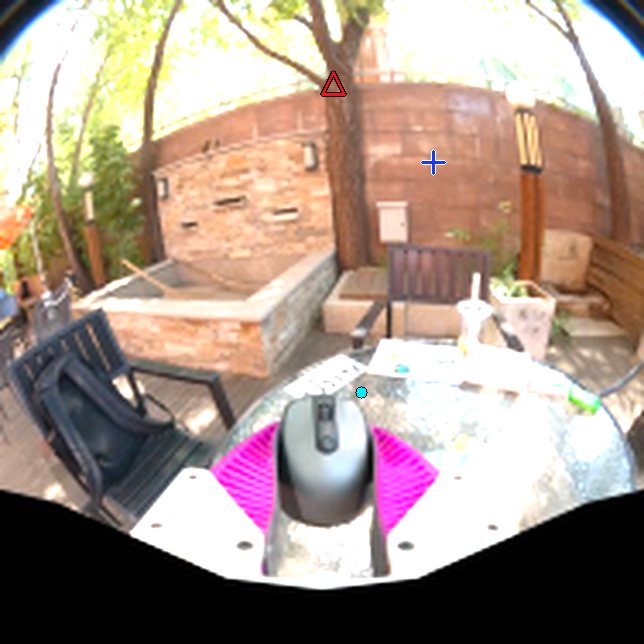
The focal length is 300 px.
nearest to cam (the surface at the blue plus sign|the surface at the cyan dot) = The surface at the cyan dot
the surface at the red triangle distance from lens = 2.45m
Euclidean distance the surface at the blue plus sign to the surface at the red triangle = 1.42m
